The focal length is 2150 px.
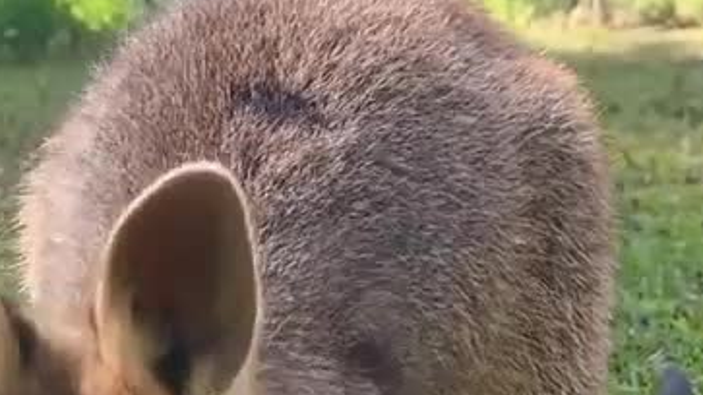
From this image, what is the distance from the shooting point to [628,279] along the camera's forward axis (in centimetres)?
432

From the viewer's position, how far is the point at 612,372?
3.61 metres

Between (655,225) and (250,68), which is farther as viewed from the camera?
(655,225)

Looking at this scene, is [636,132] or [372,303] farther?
[636,132]

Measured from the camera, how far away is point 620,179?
5645 millimetres

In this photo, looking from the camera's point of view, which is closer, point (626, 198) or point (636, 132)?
point (626, 198)

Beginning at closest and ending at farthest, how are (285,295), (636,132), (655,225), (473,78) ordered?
(285,295) → (473,78) → (655,225) → (636,132)

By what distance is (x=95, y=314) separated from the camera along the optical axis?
1.75 meters

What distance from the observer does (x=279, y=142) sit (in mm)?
2355

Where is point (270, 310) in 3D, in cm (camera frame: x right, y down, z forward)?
(-8, 12, 223)

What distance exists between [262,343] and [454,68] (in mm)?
633

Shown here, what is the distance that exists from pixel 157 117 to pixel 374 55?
0.97 feet

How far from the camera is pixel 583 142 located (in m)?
2.76

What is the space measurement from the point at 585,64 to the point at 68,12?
2.44 meters

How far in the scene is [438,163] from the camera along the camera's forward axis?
251 cm

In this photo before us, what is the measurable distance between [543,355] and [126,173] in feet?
1.96

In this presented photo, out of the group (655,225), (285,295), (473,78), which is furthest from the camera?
(655,225)

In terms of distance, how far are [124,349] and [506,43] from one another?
4.02 ft

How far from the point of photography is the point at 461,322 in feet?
8.17

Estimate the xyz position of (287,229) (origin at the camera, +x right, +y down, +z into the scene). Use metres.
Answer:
(-0.07, 0.03, 2.30)

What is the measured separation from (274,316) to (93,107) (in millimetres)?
518

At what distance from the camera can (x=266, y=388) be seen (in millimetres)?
2049

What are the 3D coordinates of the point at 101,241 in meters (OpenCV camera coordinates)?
(-0.26, 0.04, 2.21)
